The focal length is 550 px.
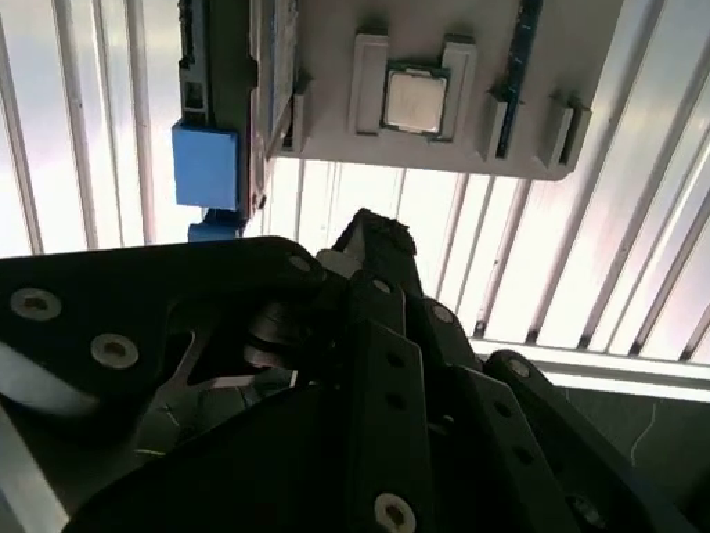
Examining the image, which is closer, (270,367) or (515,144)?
(270,367)

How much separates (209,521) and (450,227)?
0.318 m

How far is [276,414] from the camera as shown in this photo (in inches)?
3.26

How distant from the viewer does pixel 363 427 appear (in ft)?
0.252

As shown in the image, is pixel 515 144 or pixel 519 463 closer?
pixel 519 463

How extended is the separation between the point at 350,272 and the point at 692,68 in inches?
11.19

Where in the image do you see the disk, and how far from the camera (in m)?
[206, 165], 0.176 m

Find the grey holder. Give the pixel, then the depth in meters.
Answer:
[593, 32], 0.296 meters

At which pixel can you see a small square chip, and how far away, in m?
(415, 100), 0.307 m

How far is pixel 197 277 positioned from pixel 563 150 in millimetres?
267

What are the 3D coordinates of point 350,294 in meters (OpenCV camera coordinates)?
(-0.001, 0.006, 0.116)

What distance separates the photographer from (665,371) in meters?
0.425

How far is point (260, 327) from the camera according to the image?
110 mm

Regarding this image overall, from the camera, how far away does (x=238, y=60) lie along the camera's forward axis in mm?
164

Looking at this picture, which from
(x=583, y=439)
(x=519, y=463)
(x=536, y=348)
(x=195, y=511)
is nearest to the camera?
(x=195, y=511)

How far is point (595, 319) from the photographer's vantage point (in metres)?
0.404

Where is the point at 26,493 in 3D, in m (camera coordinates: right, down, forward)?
(-0.042, 0.029, 0.068)

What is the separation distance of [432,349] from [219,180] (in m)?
0.097

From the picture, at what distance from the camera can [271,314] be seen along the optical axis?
4.33 inches

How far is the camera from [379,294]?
0.119 metres
